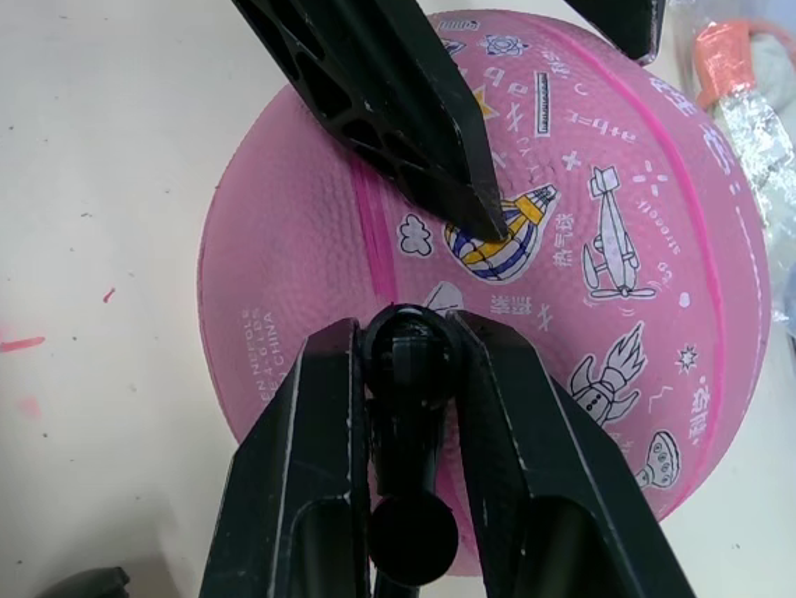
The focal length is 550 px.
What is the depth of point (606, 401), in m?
0.11
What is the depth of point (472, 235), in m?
0.11
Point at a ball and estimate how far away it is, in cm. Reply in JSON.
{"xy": [630, 271], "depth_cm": 11.0}
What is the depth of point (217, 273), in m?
0.14
